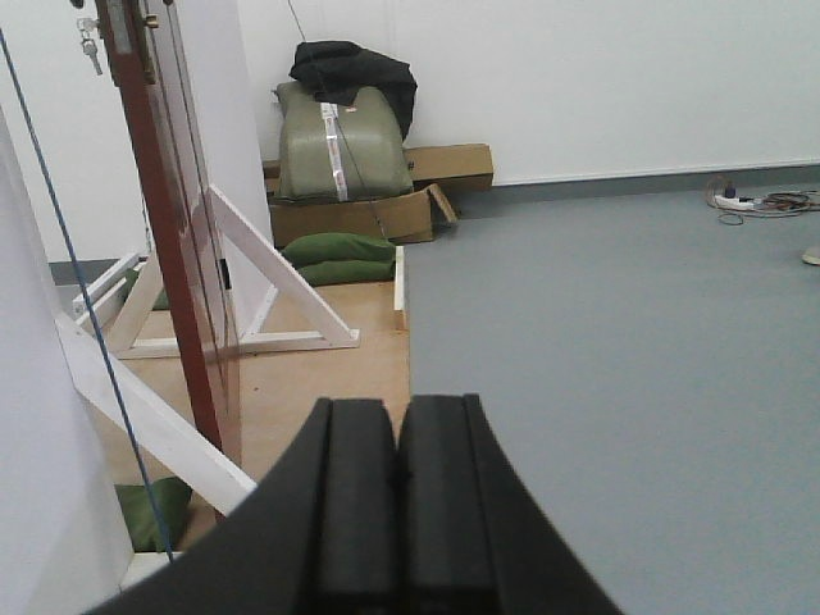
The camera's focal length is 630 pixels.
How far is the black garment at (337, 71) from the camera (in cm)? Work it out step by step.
True span ≈ 60.4 cm
Opposite edges: (296, 53), (413, 104)
Span in the image = √((413 − 296)² + (104 − 53)²) = 128 px
Distance = focal length × true span ÷ span in the image = 630 × 60.4 ÷ 128 = 297.3 cm
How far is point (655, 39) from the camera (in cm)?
316.4
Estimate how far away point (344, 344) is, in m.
2.038
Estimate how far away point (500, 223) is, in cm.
316.0
